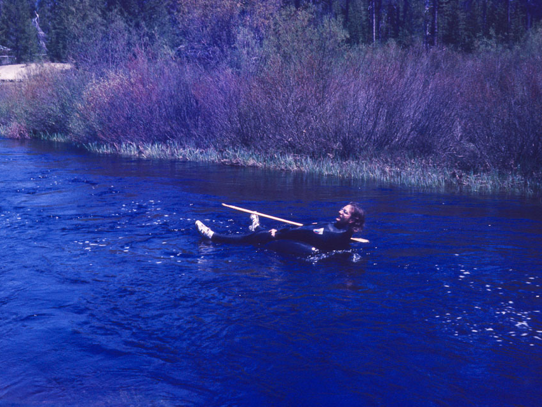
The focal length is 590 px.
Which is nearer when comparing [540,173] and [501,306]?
[501,306]

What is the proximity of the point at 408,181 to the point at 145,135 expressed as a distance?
39.8 feet

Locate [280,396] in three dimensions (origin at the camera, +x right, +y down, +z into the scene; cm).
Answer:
(9, 176, 544)

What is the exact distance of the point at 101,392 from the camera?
545 cm

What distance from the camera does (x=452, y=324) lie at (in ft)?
22.7

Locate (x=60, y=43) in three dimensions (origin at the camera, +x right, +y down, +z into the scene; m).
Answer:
(-18.41, -13.99, 51.92)

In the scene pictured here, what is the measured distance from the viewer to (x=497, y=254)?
31.5ft

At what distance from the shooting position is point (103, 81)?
25.3 meters

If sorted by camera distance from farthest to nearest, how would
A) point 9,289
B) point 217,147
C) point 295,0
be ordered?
1. point 295,0
2. point 217,147
3. point 9,289

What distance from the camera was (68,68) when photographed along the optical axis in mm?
29826

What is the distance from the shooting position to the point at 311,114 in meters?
18.5

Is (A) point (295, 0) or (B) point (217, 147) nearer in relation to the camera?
(B) point (217, 147)

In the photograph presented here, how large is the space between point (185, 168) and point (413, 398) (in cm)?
1541

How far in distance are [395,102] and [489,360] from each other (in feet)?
40.6

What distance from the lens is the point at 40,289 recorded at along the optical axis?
8.15 m

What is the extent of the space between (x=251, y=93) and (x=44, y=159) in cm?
814

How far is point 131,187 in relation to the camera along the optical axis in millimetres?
16142

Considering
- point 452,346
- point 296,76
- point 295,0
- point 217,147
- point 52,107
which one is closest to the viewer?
point 452,346

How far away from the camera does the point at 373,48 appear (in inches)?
976

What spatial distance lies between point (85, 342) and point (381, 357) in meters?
3.20

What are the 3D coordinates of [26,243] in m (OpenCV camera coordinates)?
(-4.27, 0.69, 10.36)

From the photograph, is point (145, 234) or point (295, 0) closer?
point (145, 234)

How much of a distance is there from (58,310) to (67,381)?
76.7 inches
